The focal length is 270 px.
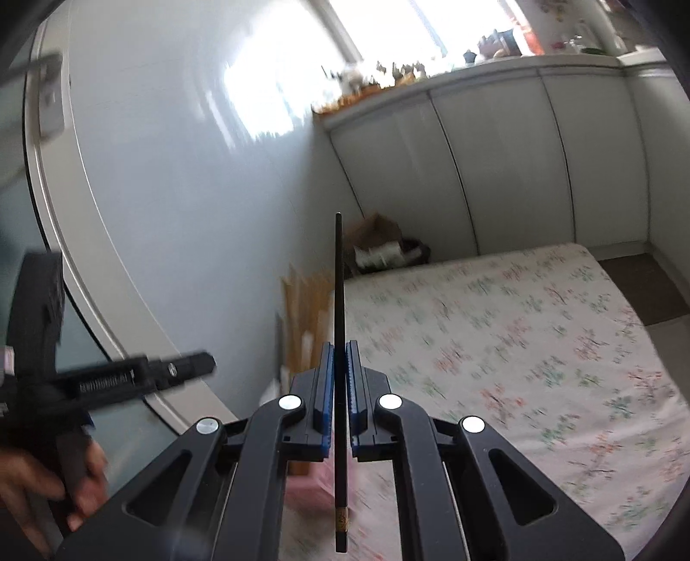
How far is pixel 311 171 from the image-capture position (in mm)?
767

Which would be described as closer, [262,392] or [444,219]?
[262,392]

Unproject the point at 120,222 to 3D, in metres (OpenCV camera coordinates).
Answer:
(-0.360, -0.106, 0.316)

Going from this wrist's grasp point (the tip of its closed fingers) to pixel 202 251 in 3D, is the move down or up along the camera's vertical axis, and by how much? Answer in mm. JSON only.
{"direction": "up", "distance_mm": 103}

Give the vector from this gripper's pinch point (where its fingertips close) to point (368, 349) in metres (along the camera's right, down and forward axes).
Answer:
(0.043, 0.064, 0.284)

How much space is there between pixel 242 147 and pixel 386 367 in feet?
1.881

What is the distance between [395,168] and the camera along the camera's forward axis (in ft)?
2.766

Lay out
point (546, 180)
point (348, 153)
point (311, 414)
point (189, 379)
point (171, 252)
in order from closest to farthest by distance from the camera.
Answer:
point (311, 414), point (189, 379), point (171, 252), point (546, 180), point (348, 153)

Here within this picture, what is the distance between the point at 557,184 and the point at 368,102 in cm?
68.4

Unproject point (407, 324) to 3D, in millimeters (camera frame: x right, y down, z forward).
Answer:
(111, 63, 430)

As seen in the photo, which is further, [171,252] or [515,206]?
[515,206]

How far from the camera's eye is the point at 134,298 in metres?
0.246

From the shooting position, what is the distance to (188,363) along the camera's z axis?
0.489ft

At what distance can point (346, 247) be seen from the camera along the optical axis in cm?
81.6

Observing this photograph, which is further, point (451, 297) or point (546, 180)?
point (546, 180)

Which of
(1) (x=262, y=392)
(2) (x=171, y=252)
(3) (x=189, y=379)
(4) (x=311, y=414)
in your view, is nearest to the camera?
(4) (x=311, y=414)

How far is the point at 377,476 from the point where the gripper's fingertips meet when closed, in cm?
19.4

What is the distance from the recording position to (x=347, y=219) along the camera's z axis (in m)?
0.912

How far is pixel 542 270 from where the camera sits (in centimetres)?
36.9

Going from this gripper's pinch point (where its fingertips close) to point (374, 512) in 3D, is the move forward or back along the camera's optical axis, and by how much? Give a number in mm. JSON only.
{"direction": "forward", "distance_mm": 58}

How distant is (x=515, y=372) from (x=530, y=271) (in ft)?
0.722

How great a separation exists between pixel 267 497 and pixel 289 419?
0.029 meters

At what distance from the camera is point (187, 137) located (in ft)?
1.386

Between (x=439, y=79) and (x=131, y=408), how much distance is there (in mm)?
1034

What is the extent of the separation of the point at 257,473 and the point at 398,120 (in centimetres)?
93.2

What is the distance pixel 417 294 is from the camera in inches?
19.38

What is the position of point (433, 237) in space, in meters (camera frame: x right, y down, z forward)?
(0.340, -0.176, 0.918)
